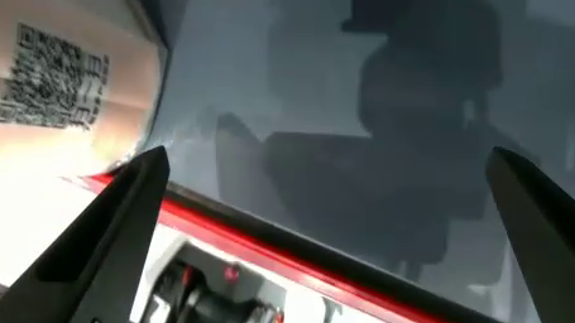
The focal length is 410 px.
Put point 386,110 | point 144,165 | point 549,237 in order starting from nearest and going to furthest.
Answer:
point 549,237
point 144,165
point 386,110

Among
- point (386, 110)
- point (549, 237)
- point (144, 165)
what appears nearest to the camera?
point (549, 237)

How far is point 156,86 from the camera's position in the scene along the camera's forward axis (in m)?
0.168

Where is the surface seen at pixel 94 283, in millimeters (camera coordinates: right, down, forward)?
(-36, 23, 77)

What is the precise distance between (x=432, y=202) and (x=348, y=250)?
38 mm

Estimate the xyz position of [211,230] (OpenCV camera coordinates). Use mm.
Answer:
(-32, 29, 176)

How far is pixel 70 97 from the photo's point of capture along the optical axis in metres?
0.131

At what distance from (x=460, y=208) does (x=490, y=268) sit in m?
0.025

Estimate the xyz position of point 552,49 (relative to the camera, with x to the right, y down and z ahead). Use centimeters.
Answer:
(9.7, -4.1, 14.9)

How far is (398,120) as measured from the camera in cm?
16.0

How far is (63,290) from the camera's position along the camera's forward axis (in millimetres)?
74

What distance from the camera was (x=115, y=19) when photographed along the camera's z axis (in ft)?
0.493

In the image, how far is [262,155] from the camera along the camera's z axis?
171mm

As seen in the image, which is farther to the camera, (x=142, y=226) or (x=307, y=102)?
(x=307, y=102)

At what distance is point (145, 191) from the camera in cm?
10.7

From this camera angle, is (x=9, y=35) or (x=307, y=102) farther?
(x=307, y=102)

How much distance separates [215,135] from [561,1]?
14.0 cm

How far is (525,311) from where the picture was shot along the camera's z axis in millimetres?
152

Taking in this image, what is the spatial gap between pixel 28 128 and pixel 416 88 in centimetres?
13.2

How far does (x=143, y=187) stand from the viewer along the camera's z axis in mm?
105

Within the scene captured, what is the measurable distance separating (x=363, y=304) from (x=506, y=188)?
8.1 cm

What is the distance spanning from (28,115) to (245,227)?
8.9cm

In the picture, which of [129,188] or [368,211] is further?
[368,211]
